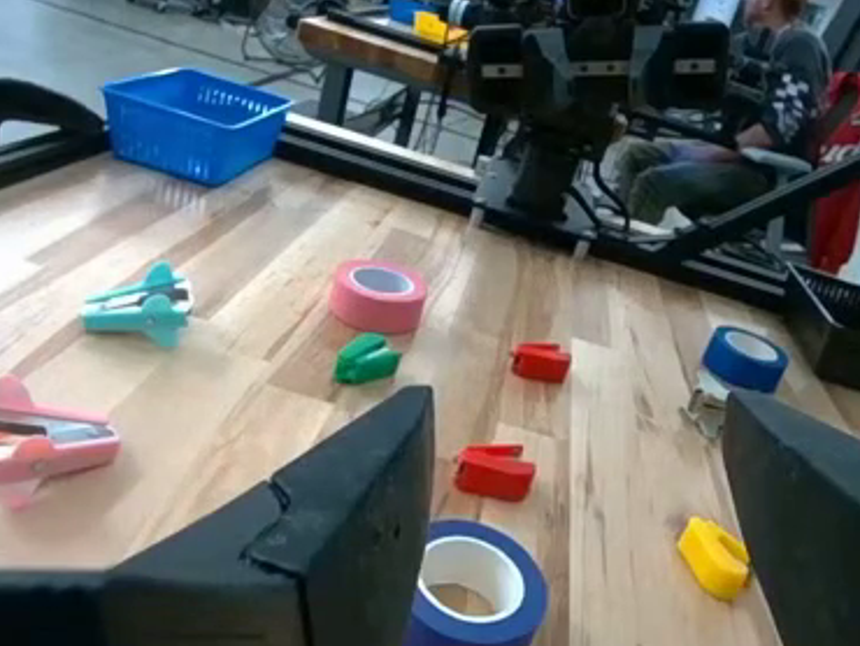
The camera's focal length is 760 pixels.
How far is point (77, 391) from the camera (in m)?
0.368
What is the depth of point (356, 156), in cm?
81.5
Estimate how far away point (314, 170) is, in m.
0.787
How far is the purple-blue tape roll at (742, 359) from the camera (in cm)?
58.9
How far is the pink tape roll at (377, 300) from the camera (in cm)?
51.0
